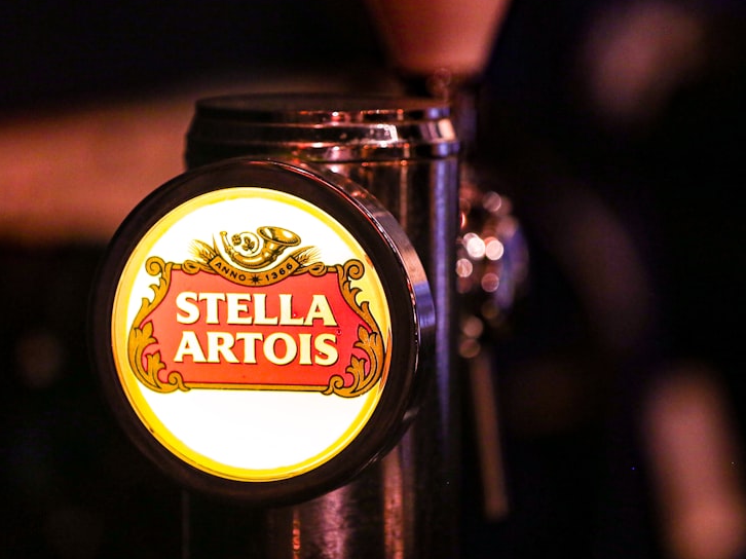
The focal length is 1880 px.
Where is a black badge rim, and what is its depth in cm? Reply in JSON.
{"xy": [393, 286], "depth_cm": 50.0}
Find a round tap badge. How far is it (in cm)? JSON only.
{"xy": [262, 329], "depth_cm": 51.3}
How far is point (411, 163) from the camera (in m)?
0.52
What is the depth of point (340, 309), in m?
0.51
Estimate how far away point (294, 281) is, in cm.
51.1
